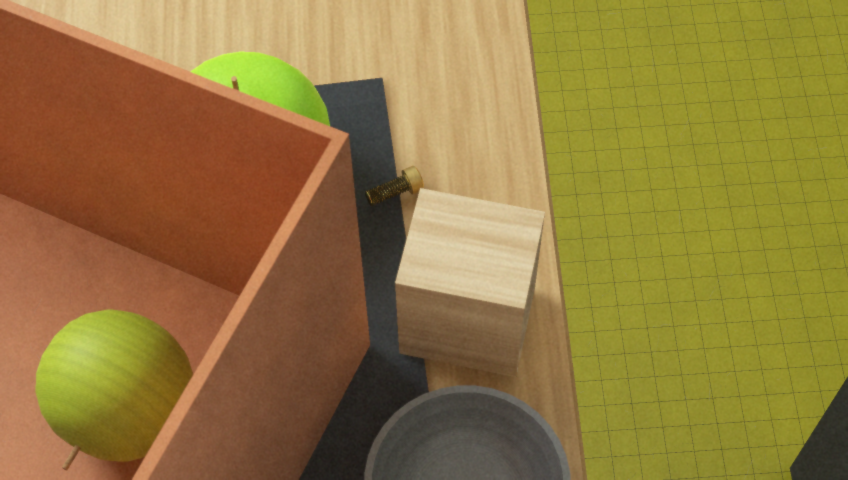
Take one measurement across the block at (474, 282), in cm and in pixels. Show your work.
True size ~ 5.4 cm
Opposite edges: (399, 267), (532, 295)
Size in the image = sqrt((532 - 399)**2 + (295 - 267)**2) = 136 px
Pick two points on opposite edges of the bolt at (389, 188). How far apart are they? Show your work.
True size ~ 2.7 cm
Opposite edges: (367, 198), (421, 176)
Size in the image = sqrt((421 - 367)**2 + (198 - 176)**2) = 58 px
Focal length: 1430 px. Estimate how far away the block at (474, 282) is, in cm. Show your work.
Distance = focal length * true size / size in the image = 1430 * 5.4 / 136 = 56.8 cm
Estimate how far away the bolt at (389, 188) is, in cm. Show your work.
Distance = focal length * true size / size in the image = 1430 * 2.7 / 58 = 66.6 cm
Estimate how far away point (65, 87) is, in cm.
53.7
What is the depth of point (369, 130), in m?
0.682
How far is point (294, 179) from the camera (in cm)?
51.6
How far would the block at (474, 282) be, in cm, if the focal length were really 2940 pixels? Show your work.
Distance = focal length * true size / size in the image = 2940 * 5.4 / 136 = 116.7 cm
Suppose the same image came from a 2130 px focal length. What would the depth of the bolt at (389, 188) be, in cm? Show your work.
Distance = focal length * true size / size in the image = 2130 * 2.7 / 58 = 99.2 cm
